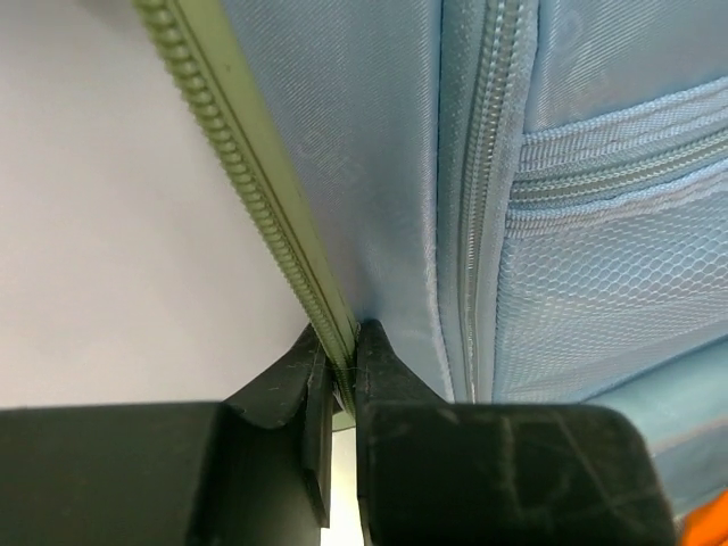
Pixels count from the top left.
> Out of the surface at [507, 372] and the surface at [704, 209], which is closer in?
The surface at [704, 209]
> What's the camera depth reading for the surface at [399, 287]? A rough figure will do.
About 0.17 metres
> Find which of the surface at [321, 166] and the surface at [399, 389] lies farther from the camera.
The surface at [321, 166]
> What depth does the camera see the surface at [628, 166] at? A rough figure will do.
About 0.15 metres
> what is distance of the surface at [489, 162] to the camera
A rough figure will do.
About 0.13 metres
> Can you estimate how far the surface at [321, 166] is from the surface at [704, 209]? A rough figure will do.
About 0.15 metres
